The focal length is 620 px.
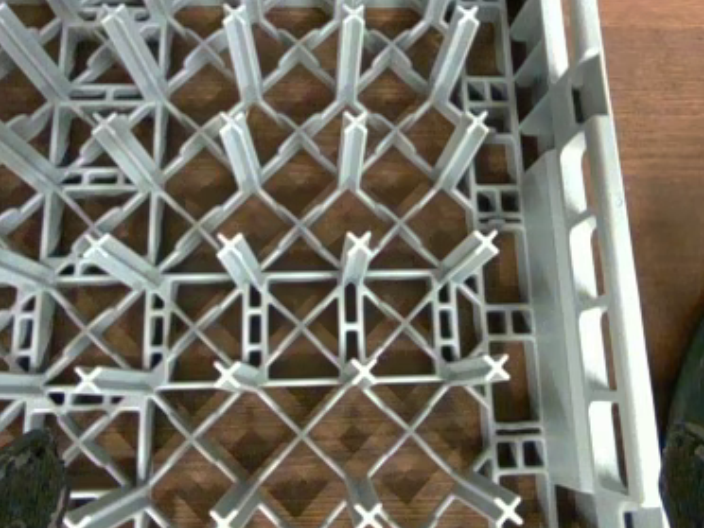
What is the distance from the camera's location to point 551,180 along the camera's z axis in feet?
0.995

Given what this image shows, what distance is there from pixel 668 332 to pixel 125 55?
32.7 cm

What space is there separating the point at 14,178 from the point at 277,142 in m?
0.145

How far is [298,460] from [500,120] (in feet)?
0.729

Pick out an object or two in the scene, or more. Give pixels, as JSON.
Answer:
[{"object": "rack floor", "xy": [252, 243]}]

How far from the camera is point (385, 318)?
32.9cm

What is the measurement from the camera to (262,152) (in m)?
0.348

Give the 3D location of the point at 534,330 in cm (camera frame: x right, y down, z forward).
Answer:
(9.7, 3.5, 32.6)

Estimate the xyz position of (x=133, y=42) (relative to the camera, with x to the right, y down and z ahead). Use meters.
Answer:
(-0.105, -0.106, 0.294)

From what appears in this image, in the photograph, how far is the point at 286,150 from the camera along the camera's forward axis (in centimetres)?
34.1

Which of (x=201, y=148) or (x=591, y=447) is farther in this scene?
(x=201, y=148)

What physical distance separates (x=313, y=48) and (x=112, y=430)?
23.7 centimetres

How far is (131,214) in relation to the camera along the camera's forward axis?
0.338 meters

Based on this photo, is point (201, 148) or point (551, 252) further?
point (201, 148)

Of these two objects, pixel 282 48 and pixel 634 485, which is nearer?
pixel 634 485

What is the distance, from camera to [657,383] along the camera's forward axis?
0.339 meters

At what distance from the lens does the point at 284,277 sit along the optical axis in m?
0.326

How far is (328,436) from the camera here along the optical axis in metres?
0.319
